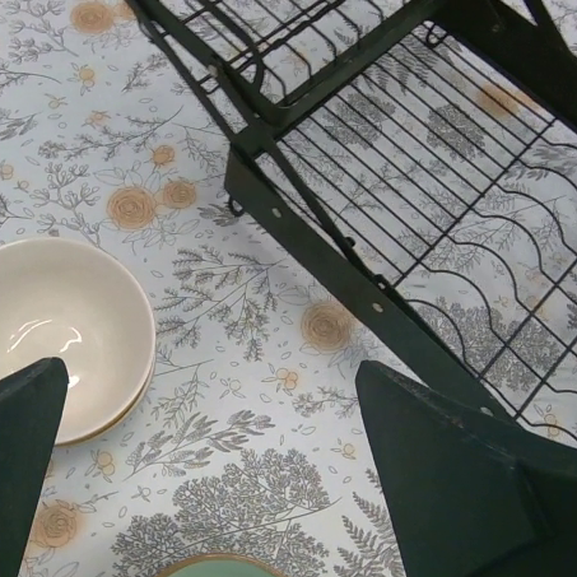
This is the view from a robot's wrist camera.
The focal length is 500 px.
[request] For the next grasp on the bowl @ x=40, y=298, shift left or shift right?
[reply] left
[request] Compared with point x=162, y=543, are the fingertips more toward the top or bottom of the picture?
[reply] top
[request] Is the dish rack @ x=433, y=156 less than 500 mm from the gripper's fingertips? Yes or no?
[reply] yes
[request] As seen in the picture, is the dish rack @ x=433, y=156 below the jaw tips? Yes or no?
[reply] no
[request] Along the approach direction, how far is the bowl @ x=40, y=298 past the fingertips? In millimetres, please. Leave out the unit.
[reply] 116
